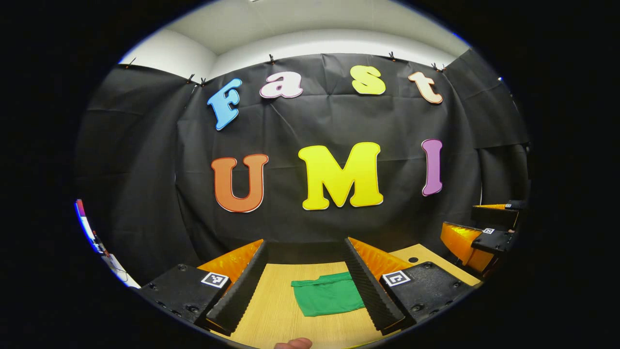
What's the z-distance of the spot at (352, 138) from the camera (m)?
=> Depth: 0.610 metres.
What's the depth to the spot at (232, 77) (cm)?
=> 65.7 centimetres.
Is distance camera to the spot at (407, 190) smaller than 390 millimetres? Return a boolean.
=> False
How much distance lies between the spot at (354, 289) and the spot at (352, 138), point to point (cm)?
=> About 68.9 centimetres.
